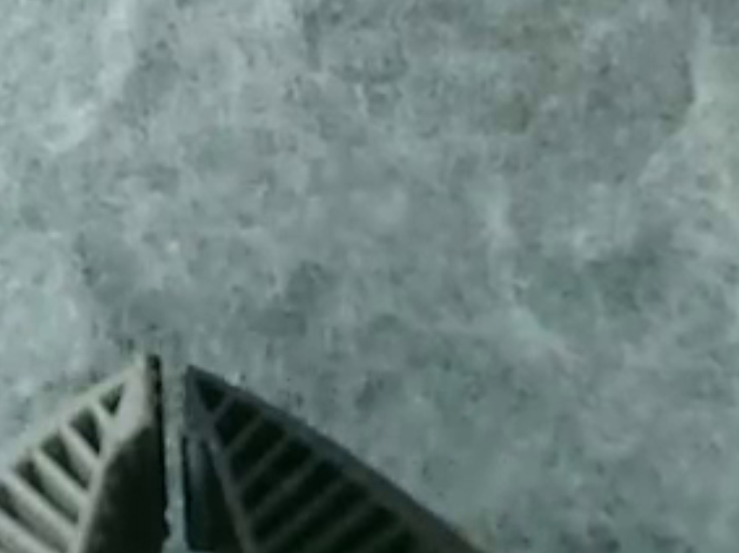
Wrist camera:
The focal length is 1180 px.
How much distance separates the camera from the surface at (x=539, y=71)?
14.4 centimeters
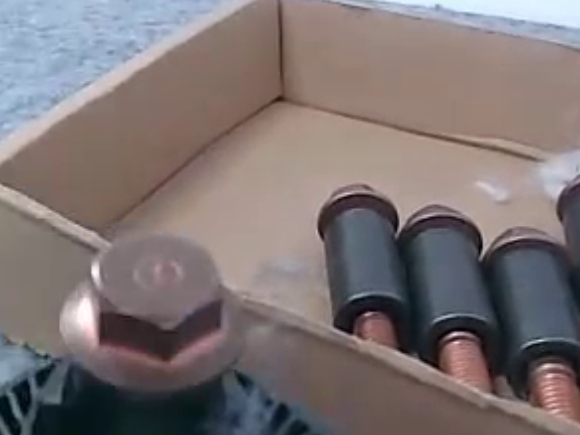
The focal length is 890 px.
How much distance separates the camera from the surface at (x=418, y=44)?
29.2 centimeters
